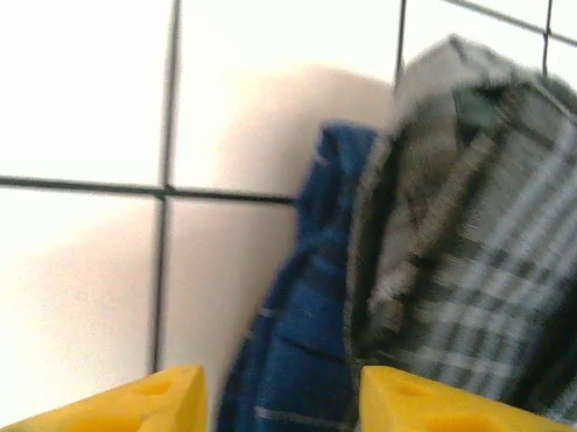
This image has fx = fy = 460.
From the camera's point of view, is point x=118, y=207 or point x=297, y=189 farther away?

That would be point x=297, y=189.

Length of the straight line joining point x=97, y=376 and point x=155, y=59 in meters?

That's roughly 0.111 meters.

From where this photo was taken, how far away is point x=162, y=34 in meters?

Approximately 0.158 meters.

